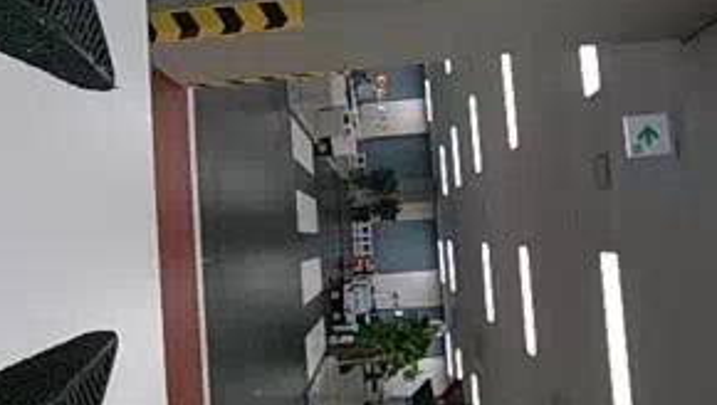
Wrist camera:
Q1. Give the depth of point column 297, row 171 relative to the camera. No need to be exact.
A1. 708 cm.

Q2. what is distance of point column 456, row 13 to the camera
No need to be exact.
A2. Approximately 231 cm.

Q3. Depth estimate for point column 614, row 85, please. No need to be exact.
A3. 374 cm.

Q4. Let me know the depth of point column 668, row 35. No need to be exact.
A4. I'd say 277 cm.

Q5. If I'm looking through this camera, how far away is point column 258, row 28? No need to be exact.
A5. I'd estimate 223 cm.

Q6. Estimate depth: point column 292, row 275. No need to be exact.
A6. About 609 cm from the camera.

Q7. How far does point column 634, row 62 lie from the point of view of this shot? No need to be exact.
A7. 345 cm from the camera.

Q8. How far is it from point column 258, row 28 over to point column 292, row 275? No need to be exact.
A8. Just about 418 cm.

